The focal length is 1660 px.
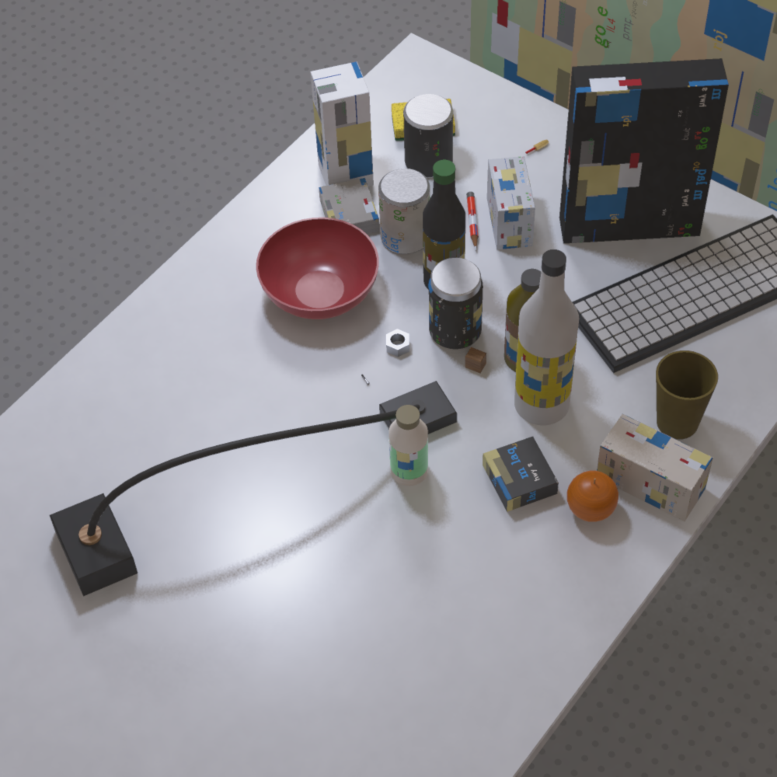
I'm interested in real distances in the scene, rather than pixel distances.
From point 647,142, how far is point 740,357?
324 mm

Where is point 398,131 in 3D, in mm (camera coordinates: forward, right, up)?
(2552, 15, 395)

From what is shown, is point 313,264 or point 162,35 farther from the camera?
point 162,35

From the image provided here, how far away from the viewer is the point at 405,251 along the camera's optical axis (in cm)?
242.3

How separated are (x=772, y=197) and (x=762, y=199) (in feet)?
0.071

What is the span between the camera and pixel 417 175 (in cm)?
237.5

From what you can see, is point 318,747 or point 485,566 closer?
point 318,747

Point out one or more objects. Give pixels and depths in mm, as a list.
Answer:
- block (475, 360): 2281 mm
- nut (397, 348): 2308 mm

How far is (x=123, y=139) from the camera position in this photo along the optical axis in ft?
11.847

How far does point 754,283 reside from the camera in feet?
7.745

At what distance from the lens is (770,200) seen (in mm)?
2736

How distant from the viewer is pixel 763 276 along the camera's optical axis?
2.373 m

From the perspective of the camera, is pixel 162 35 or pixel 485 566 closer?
pixel 485 566

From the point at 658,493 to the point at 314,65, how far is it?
6.192ft

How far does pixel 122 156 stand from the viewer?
358.0 centimetres

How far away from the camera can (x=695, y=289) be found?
2.358 metres

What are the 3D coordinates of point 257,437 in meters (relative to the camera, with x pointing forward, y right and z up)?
(2.068, -0.163, -0.061)

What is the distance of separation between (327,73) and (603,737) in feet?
3.890
